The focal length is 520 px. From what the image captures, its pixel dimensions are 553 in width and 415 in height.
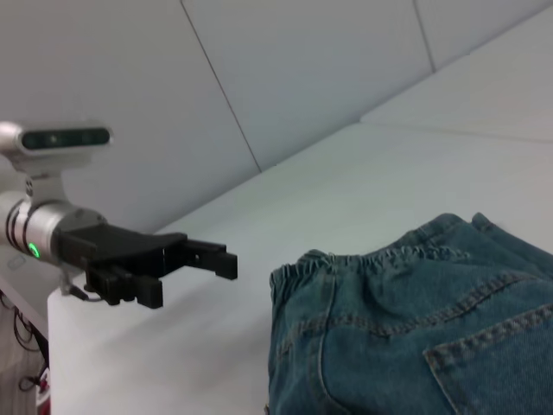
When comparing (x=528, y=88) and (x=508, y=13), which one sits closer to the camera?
(x=528, y=88)

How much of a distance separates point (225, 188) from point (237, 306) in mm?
389

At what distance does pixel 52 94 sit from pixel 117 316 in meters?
0.349

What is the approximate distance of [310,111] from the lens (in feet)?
3.017

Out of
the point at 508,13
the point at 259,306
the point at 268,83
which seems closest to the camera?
the point at 259,306

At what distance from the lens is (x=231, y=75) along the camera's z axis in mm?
855

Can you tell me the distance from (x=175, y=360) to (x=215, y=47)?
0.525 metres

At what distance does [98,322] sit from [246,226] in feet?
0.726

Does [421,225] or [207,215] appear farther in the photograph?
[207,215]

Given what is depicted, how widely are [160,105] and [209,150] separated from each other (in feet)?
0.350

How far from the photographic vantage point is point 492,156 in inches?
23.57

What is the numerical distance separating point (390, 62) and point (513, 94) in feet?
0.894

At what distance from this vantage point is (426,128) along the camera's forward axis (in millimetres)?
760

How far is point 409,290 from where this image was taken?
391 mm

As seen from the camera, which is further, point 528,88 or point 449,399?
point 528,88

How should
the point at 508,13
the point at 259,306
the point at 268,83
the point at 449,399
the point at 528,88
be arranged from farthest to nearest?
the point at 508,13
the point at 268,83
the point at 528,88
the point at 259,306
the point at 449,399

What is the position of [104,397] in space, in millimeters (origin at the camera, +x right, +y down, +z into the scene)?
(-165, 175, 491)

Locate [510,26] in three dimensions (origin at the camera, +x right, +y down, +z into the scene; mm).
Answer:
(439, -351, 1015)

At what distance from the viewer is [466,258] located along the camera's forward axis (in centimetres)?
41.8

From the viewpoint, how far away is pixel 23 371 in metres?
2.032

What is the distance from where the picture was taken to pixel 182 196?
87.4cm

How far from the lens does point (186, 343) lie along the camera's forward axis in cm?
51.5

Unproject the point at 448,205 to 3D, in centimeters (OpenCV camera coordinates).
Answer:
(17.2, -0.4, 54.3)
